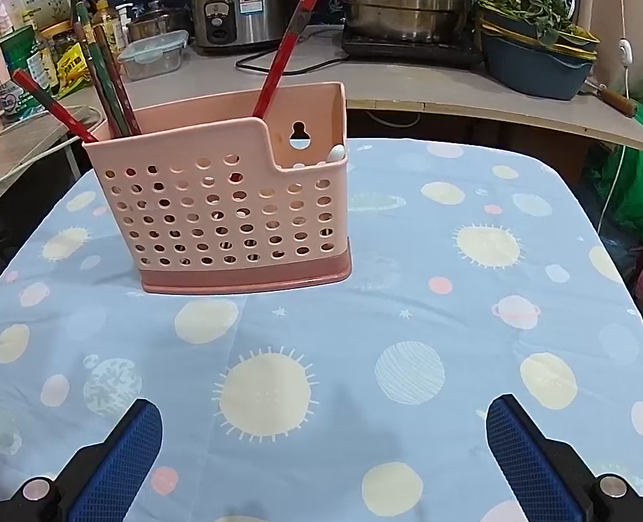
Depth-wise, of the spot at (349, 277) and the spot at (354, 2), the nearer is the spot at (349, 277).
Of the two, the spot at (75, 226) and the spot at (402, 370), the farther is the spot at (75, 226).
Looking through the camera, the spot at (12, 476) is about 7.9 inches away.
